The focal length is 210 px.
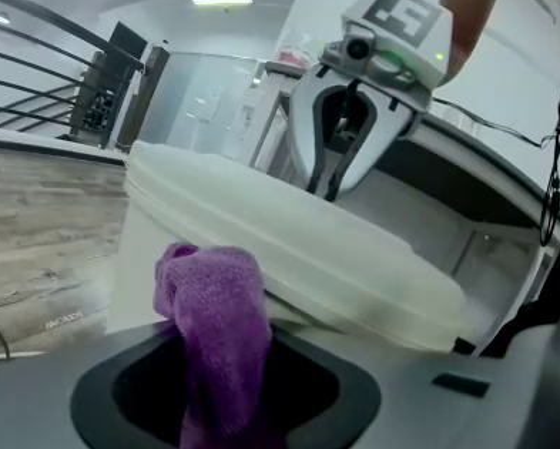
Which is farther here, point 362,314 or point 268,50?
point 268,50

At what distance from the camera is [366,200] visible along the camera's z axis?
1288 mm

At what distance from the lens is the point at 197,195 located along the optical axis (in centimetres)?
10.9

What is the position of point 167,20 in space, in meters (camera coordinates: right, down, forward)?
(-1.942, -4.102, 2.857)

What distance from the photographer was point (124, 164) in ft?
5.57

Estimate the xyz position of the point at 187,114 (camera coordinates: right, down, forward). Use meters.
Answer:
(-1.633, -2.068, 3.461)

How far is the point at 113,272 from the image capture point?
0.48m

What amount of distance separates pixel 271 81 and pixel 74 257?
79.1cm

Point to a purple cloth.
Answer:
(214,301)

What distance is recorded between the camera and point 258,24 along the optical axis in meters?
2.79

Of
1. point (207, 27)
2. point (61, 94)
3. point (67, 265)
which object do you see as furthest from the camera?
point (207, 27)

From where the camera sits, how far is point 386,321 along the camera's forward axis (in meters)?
0.10

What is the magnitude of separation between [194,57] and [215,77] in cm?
77.5

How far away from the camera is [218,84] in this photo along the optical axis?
3.37 metres

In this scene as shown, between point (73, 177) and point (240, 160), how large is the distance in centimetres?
109.5

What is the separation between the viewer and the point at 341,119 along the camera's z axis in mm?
195

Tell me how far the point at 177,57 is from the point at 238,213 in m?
5.16
